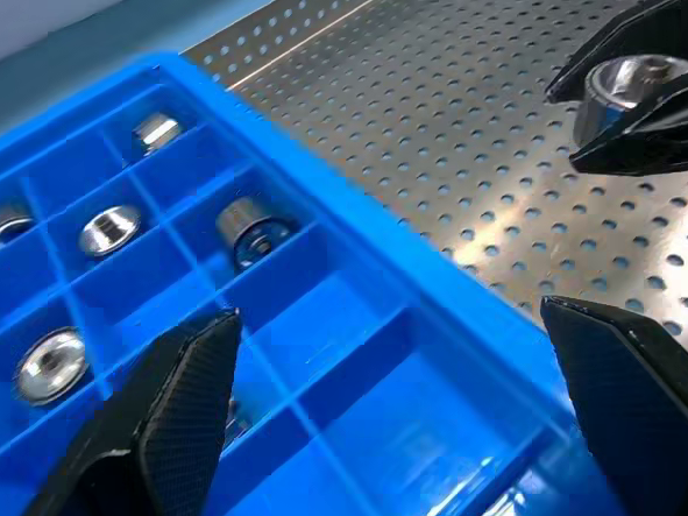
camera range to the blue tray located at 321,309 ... 20.8 cm.
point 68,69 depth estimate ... 41.5 cm.
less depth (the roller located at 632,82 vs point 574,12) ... The roller located at 632,82.
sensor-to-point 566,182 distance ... 24.5 cm.
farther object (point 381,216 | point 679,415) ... Point 381,216.
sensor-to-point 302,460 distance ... 16.9 cm.
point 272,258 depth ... 19.0 cm.
